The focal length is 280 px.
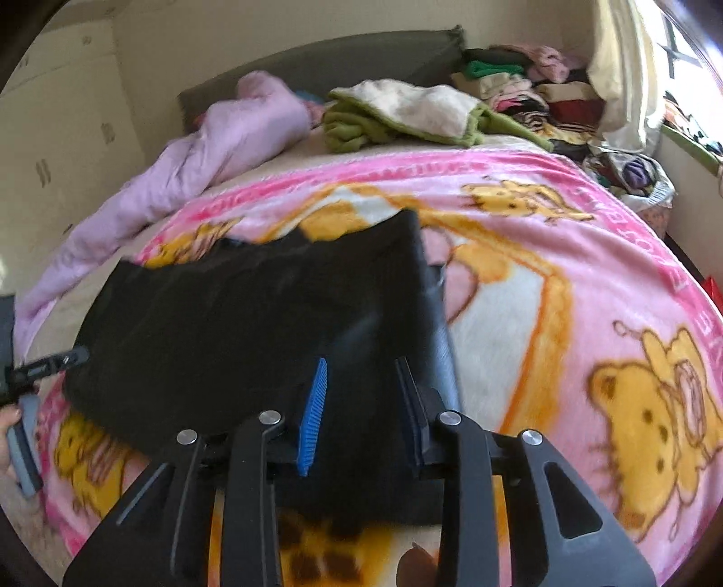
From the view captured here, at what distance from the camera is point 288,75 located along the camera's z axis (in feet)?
4.526

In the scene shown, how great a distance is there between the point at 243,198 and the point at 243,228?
15.8 cm

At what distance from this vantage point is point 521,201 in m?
0.360

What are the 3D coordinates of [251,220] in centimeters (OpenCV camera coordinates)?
(-19.1, -13.4, 44.9)

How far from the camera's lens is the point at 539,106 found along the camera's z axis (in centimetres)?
96.1

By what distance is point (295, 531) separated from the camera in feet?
0.369

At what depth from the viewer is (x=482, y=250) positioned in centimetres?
28.9

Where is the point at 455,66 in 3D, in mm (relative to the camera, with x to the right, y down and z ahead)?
(625, -1497, 1259)

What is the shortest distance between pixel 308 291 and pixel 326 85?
72.41 inches

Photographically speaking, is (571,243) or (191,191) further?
(191,191)

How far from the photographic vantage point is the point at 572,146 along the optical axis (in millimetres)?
980

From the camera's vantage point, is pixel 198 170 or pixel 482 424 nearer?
pixel 482 424

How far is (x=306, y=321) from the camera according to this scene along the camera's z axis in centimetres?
18.9

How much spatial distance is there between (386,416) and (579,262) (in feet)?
0.923

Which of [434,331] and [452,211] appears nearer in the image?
[434,331]

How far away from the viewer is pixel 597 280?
220mm

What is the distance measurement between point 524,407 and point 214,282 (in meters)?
0.300
